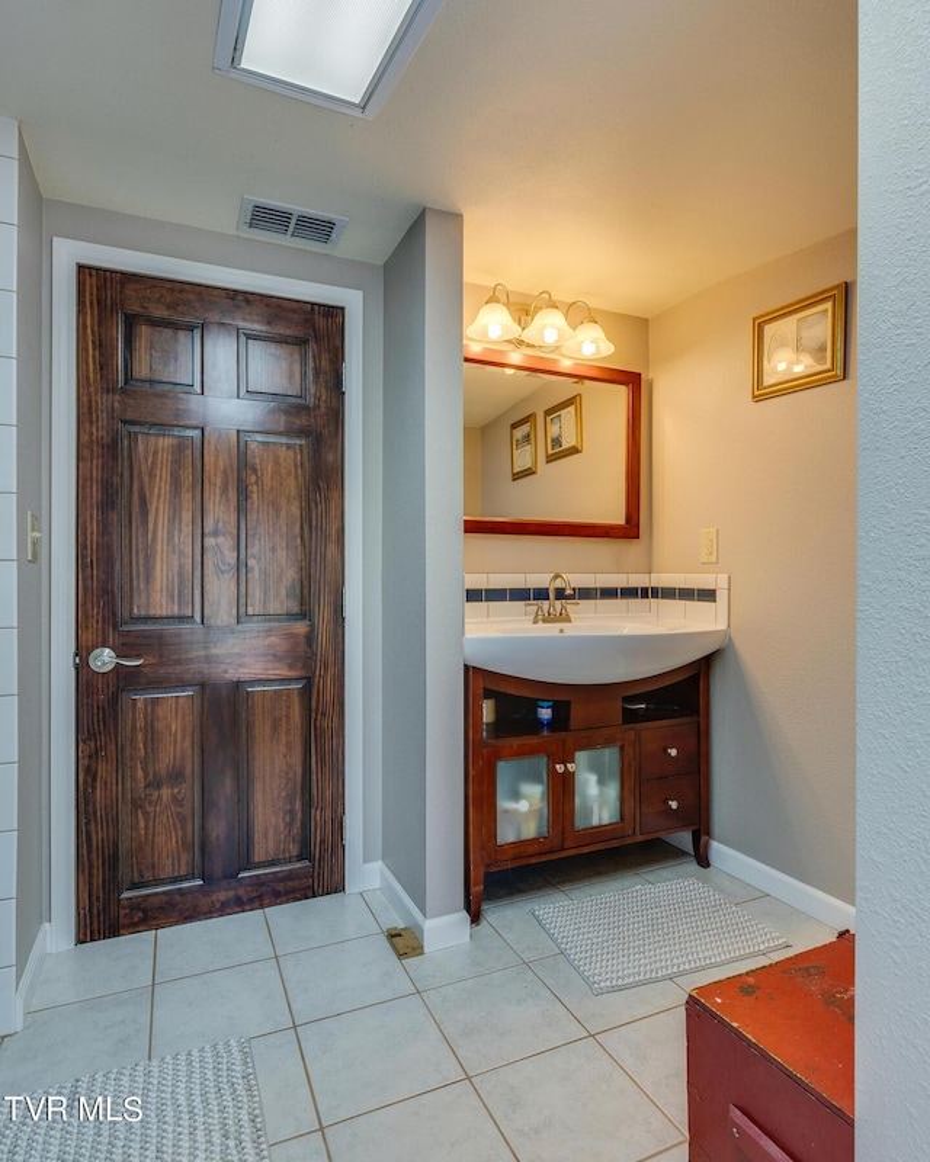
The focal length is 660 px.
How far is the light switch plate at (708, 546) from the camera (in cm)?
255.1
